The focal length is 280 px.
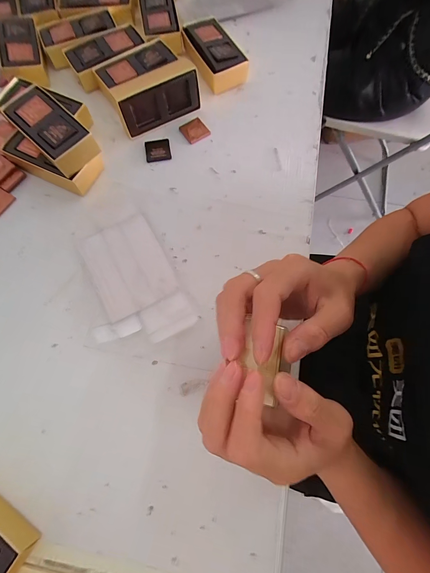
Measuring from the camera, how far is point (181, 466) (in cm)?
27.8

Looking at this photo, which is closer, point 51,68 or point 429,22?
point 51,68

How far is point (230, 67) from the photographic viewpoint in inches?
15.84

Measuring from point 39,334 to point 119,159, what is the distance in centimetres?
25.0

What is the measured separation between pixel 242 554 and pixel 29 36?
710mm

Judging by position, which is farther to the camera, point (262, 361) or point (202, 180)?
point (202, 180)

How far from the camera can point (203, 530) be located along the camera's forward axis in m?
0.258

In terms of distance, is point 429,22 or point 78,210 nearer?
point 78,210

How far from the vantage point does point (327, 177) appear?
1.252 metres

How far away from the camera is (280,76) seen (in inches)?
17.24

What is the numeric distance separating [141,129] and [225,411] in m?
0.385

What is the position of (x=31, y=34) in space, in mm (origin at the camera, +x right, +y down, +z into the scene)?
(-280, -384, 433)

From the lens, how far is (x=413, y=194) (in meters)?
1.283

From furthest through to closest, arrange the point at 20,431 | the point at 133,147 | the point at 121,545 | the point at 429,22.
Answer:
the point at 429,22 → the point at 133,147 → the point at 20,431 → the point at 121,545

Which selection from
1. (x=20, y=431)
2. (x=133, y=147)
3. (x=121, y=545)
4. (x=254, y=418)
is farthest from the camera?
(x=133, y=147)

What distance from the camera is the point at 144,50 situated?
1.359 feet

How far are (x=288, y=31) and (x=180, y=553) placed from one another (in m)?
0.712

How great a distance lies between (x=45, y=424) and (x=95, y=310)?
0.123 metres

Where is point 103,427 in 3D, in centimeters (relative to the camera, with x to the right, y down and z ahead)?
(-11.4, 14.5, 29.2)

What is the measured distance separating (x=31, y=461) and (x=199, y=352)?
0.194 meters

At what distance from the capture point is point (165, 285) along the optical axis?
332 millimetres

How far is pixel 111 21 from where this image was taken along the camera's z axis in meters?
0.438

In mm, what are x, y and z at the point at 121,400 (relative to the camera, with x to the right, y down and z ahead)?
(-98, 120, 299)
